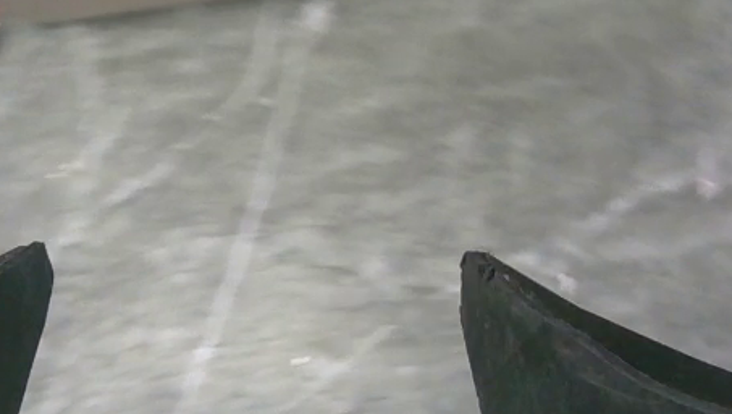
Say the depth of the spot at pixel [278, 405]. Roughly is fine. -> approximately 35cm
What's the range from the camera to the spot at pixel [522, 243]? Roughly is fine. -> approximately 34cm
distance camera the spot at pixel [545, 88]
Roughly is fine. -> approximately 35cm
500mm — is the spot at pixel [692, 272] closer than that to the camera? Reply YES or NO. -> YES
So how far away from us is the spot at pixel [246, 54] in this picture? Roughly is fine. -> approximately 38cm
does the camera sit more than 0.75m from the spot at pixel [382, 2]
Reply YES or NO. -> NO
